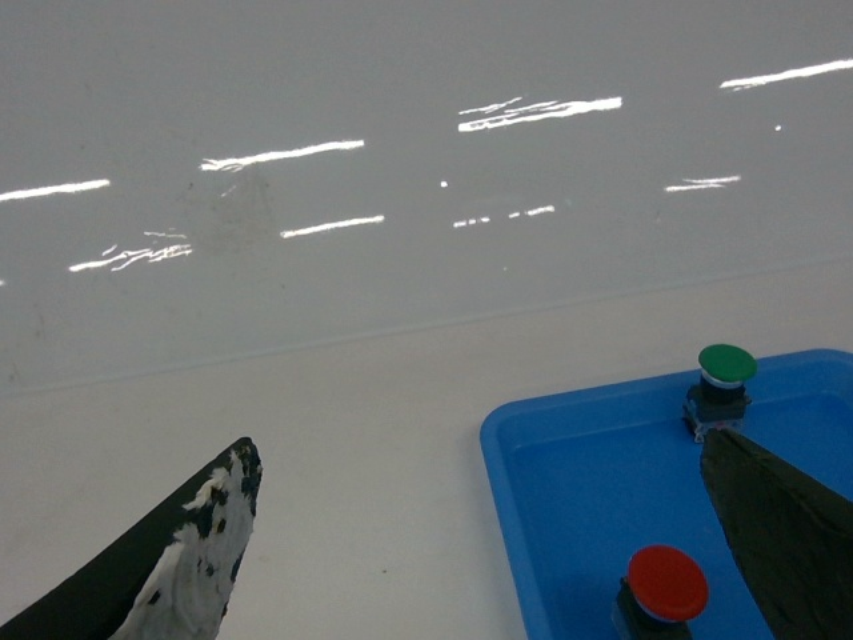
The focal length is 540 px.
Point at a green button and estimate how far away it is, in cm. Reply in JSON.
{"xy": [727, 363], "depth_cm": 39.0}
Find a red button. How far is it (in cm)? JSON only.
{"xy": [668, 583], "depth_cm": 27.0}
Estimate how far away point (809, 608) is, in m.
0.077
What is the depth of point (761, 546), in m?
0.085
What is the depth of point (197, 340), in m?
0.603
